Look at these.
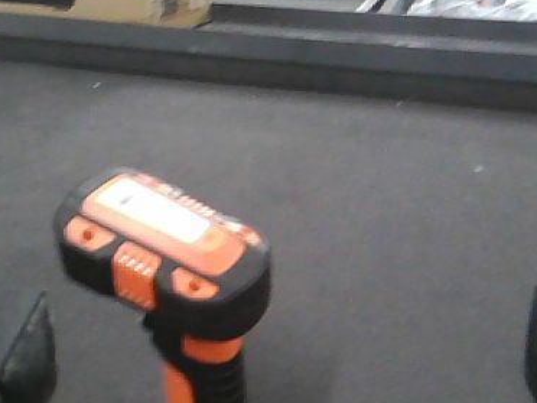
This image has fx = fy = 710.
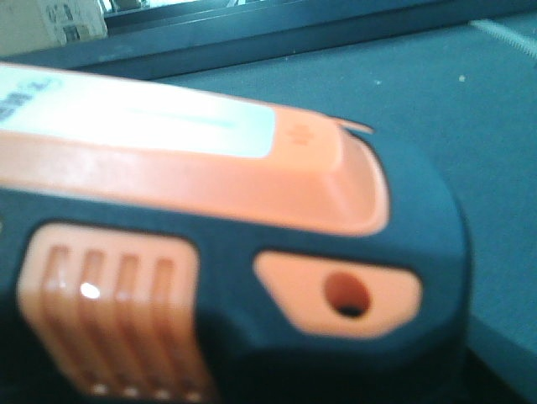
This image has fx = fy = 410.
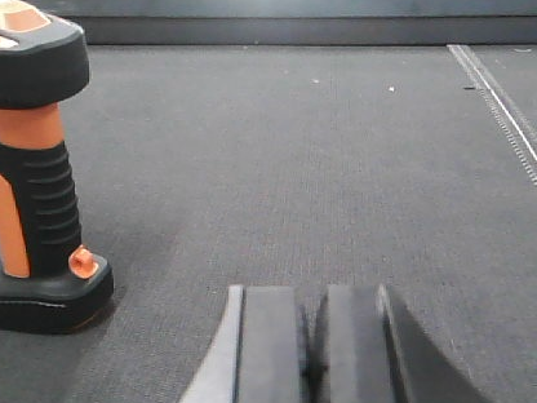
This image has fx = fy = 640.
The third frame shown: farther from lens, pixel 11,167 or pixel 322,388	Pixel 11,167.
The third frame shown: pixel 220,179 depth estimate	525 millimeters.
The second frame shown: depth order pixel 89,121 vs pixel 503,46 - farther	Pixel 503,46.
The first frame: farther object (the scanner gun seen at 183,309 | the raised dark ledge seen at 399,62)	The raised dark ledge.
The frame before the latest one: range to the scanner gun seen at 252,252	55 millimeters.
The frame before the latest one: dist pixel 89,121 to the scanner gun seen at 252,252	34 millimeters.
